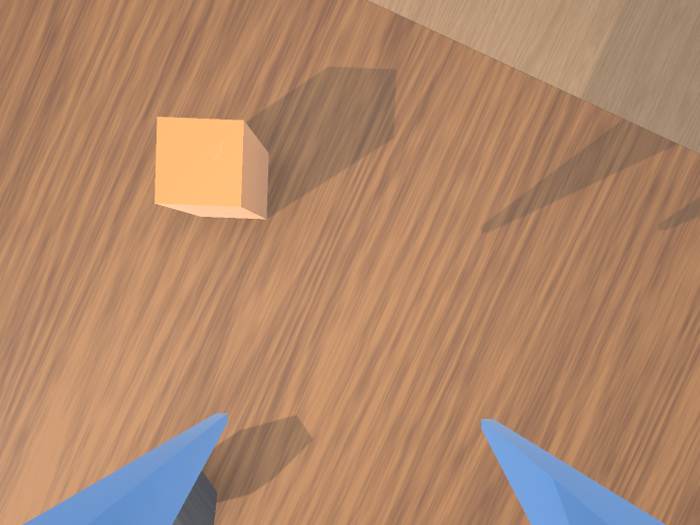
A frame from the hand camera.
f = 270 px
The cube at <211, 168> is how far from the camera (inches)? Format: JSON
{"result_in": 5.0}
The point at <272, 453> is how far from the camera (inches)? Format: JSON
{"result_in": 6.6}
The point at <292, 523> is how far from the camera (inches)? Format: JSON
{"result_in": 6.7}
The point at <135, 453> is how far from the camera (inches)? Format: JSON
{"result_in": 6.6}
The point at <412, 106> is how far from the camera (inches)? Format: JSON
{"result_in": 6.5}
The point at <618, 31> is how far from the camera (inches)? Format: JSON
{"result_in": 43.6}
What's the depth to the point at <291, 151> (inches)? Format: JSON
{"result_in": 6.5}
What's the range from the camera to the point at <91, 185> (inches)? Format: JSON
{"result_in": 6.5}
